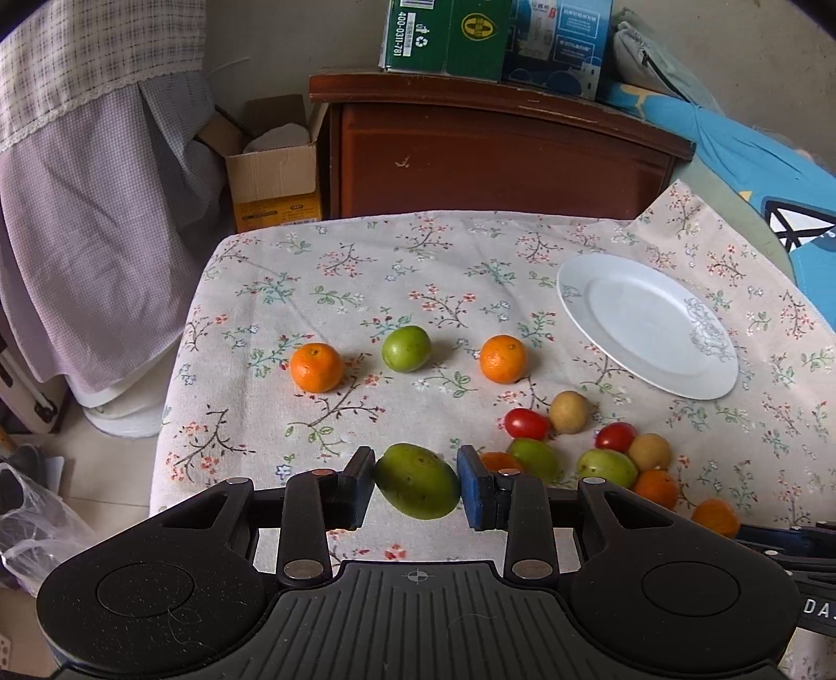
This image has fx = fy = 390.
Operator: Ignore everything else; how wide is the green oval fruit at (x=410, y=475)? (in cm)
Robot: About 3.3 cm across.
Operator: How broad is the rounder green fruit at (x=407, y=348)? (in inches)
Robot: That'd be about 1.3 in.
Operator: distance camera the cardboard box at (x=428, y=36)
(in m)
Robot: Its depth is about 0.269 m.
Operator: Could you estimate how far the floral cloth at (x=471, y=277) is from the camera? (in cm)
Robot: Depth: 34.5 cm.
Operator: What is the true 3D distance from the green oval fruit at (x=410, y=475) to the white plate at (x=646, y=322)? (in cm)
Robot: Just about 29.9 cm.
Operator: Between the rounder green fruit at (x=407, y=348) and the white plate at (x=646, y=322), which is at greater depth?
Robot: It's the white plate.
